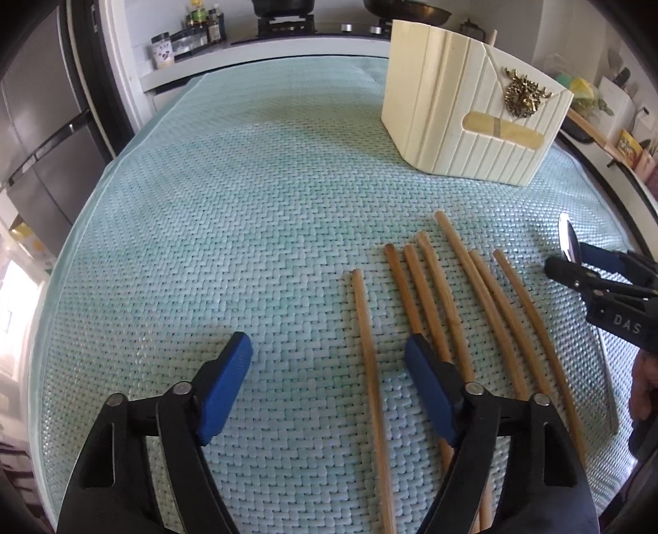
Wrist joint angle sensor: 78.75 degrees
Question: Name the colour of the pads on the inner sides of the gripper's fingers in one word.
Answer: Blue

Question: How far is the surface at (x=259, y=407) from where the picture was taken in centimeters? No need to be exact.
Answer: I'd say 10 cm.

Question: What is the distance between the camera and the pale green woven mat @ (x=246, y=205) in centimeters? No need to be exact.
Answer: 17 cm or so.

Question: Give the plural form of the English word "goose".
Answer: The plural of "goose" is "geese".

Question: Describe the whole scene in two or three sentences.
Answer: A table with a pale blue-green woven covering fills most of the view, with thin wooden sticks spread across it and a cream ridged container towards the back. Two black gripper fingers come in from the bottom edge, and another black gripping device with part of a hand is visible on the right. Behind the table is a kitchen counter with a stove, pans and bottles.

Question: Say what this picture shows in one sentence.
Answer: A gripper reaches over a woven surface in a kitchen, where several wooden chopsticks lie near a cream-coloured container and a metal utensil.

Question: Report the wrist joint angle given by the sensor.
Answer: The wrist joint angle is 78.75 degrees.

